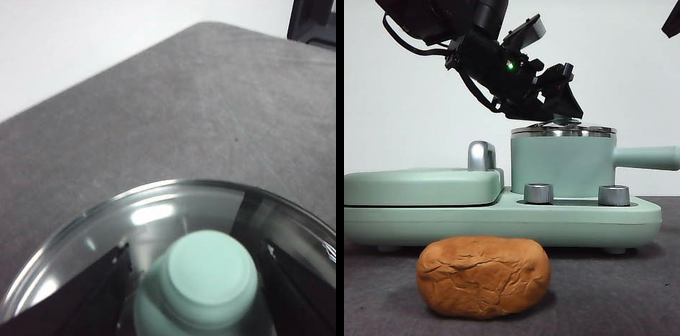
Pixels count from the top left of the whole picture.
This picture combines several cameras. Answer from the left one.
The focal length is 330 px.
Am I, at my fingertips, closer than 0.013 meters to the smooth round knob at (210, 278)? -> no
